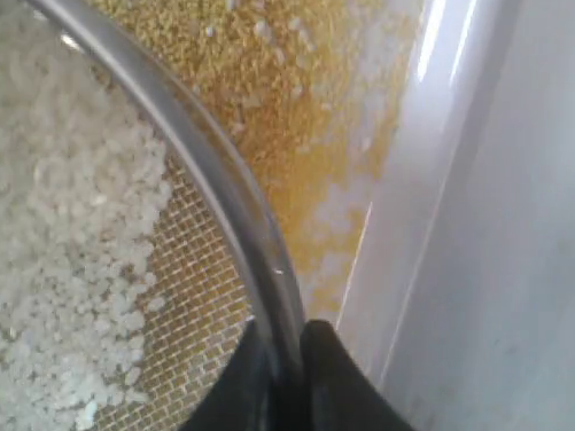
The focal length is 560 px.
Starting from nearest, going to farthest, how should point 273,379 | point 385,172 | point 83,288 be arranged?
1. point 273,379
2. point 83,288
3. point 385,172

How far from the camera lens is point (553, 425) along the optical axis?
17.7 centimetres

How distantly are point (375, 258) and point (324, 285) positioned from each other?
0.061 feet

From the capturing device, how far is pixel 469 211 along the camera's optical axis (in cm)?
16.8

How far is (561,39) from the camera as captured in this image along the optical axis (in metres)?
0.154

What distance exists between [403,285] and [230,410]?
10.4 centimetres

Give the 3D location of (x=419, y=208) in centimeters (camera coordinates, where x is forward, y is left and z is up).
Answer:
(17.0, -3.9, 0.2)

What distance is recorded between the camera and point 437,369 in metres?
0.180

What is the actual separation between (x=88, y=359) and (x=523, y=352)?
127mm

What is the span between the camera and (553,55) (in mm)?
156

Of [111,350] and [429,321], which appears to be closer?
[111,350]

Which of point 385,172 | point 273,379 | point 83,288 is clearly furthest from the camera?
point 385,172

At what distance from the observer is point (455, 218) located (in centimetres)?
16.9

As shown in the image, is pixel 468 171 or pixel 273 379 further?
pixel 468 171

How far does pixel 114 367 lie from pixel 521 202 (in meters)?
0.122

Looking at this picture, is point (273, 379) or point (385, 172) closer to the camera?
point (273, 379)

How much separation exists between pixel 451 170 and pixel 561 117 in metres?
0.032

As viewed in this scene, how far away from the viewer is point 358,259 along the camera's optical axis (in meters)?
0.176

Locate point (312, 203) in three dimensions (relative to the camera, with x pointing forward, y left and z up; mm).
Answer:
(174, -8, 4)

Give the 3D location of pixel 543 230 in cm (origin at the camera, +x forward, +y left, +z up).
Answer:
(16.6, -7.4, -0.4)

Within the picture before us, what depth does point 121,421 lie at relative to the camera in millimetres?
149

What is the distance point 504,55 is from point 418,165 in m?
0.037

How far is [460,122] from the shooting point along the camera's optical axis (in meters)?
0.163
